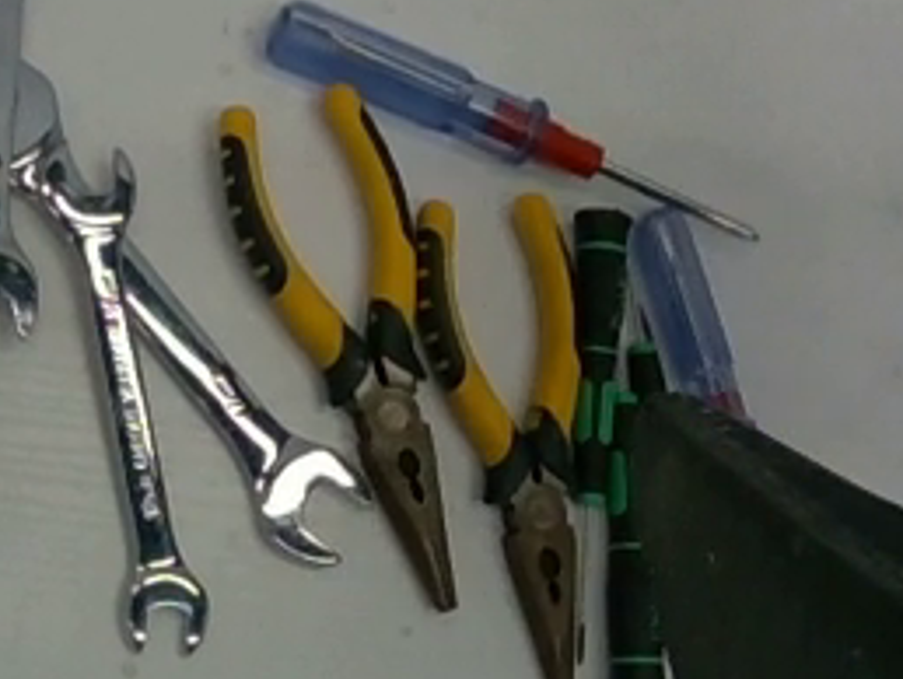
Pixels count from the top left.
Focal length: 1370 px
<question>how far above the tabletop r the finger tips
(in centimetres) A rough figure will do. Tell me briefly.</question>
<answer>I'd estimate 24 cm.</answer>
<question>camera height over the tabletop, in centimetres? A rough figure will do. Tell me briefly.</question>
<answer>The camera is at 38 cm.</answer>
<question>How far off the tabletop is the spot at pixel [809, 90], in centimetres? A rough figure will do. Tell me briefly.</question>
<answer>It's 0 cm up.</answer>
